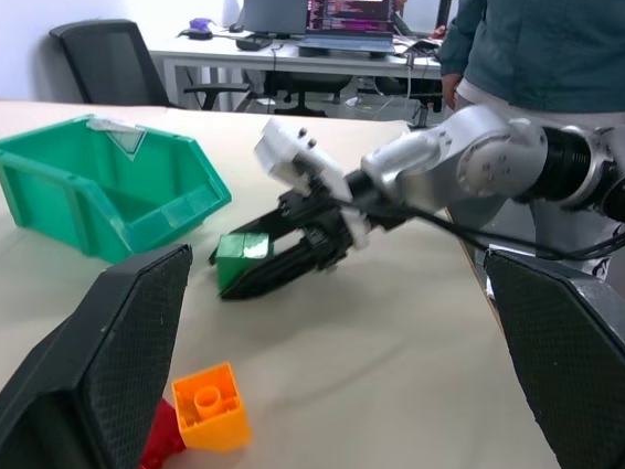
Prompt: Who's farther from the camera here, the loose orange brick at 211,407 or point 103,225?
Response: Farther: point 103,225

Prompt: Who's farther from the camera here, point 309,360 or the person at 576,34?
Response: Farther: the person at 576,34

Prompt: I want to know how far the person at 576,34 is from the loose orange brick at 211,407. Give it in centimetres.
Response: Close to 99.9 cm.

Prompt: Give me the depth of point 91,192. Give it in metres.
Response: 0.311 m, roughly.

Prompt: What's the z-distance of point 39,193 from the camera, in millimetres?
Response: 356 mm or so.

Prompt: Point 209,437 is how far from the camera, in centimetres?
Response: Maybe 20.3 cm.

